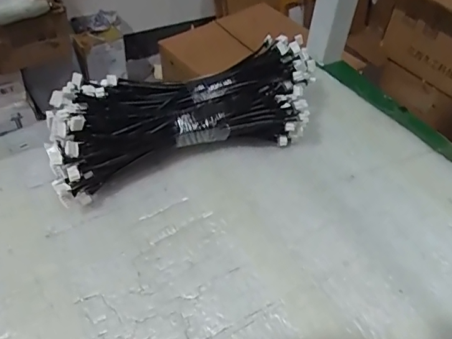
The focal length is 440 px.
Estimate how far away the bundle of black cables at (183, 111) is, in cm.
46.9
